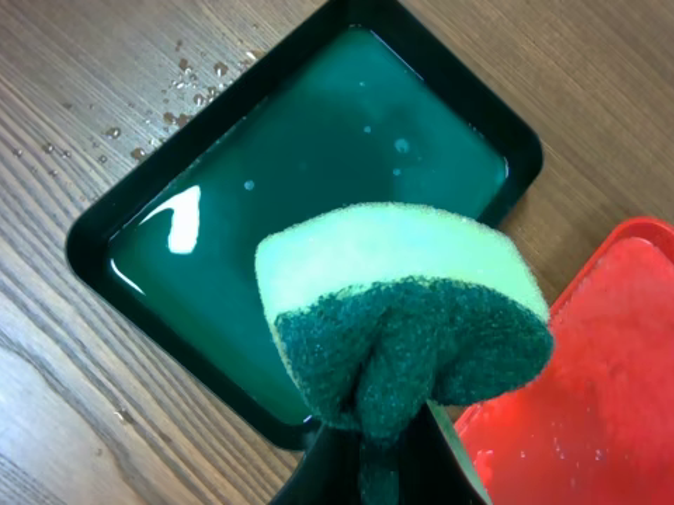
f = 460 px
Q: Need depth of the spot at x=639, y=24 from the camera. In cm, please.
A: 39.6 centimetres
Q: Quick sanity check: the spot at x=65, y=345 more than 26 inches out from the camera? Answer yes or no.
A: no
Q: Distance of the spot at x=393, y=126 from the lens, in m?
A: 0.340 metres
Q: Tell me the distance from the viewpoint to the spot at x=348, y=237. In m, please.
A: 0.068 metres
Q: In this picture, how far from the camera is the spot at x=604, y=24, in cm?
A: 39.0 centimetres
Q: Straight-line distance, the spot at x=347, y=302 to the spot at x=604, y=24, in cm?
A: 46.1 centimetres
